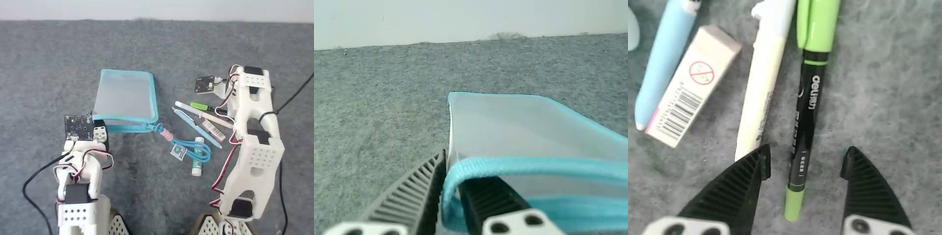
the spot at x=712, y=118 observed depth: 11.7 cm
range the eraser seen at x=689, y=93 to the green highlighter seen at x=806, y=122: 5.4 cm
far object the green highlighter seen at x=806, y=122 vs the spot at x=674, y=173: the spot at x=674, y=173
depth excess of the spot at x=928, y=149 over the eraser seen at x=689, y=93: 2.5 cm
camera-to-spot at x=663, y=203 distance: 14.4 cm
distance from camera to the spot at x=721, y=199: 8.9 cm
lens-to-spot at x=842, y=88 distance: 10.8 cm
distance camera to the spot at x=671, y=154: 12.8 cm
